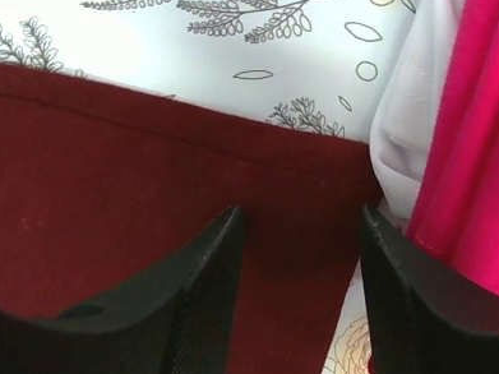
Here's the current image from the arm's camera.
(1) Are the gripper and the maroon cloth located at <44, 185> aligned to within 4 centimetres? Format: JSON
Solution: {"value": false}
